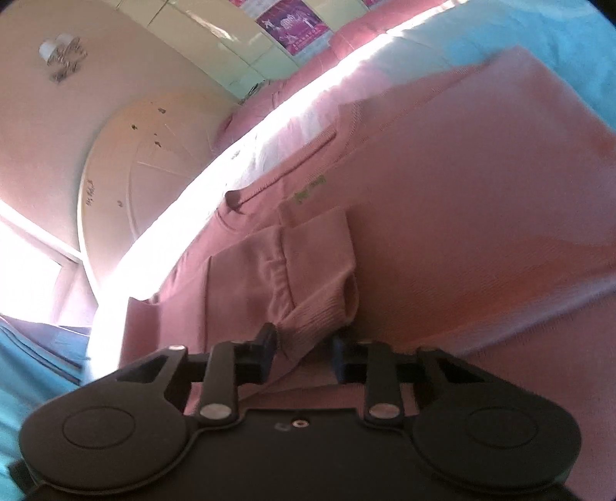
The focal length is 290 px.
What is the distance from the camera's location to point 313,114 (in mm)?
336

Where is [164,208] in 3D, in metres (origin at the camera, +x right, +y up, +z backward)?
(-0.644, 0.273, -1.183)

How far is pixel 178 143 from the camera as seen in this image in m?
1.401

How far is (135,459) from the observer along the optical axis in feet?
0.128

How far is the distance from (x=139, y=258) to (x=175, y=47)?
2.239m

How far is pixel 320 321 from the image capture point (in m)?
0.138

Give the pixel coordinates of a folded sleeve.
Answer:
(308, 262)

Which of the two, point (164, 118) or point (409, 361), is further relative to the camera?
point (164, 118)

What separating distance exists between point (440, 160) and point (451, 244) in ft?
0.224

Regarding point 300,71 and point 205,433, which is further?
point 300,71

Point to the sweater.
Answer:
(462,216)

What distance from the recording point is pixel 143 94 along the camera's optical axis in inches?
53.57

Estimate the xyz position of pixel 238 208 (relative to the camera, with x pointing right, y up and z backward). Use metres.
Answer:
(-0.081, 0.073, -0.340)

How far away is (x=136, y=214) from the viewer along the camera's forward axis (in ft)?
3.446

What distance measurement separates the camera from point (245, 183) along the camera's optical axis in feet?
1.239

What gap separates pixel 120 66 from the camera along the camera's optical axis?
124.6 centimetres

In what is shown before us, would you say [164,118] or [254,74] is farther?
[254,74]

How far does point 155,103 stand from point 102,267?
110.2 cm

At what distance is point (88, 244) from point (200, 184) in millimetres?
689
